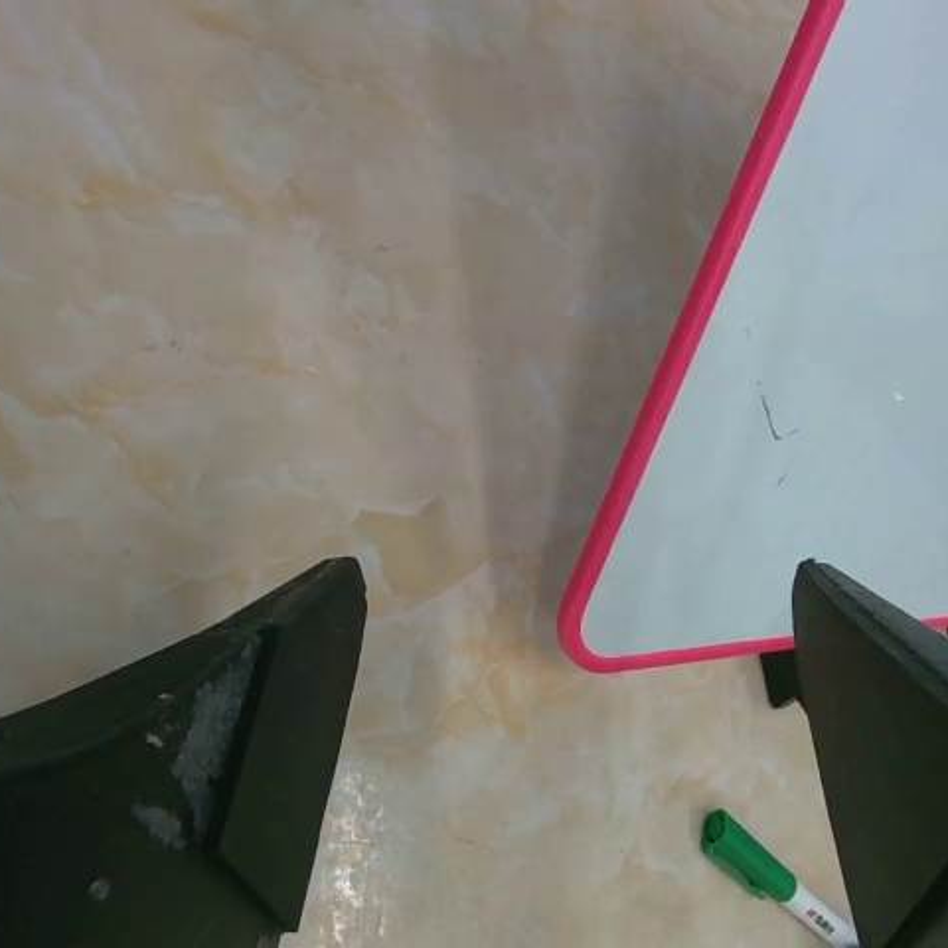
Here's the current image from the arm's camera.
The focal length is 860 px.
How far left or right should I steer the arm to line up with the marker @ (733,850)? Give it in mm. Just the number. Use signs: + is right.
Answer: 53
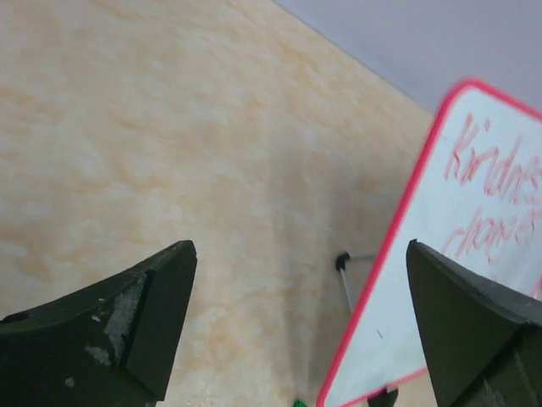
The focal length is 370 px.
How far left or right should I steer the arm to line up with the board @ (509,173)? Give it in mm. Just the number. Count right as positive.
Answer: 184
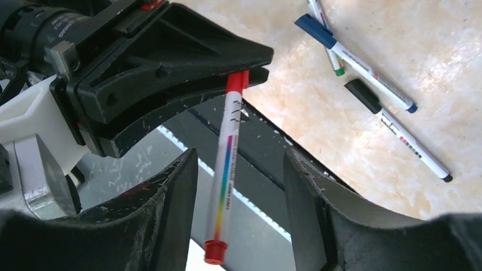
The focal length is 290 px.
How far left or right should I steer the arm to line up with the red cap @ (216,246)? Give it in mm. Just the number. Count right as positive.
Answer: -10
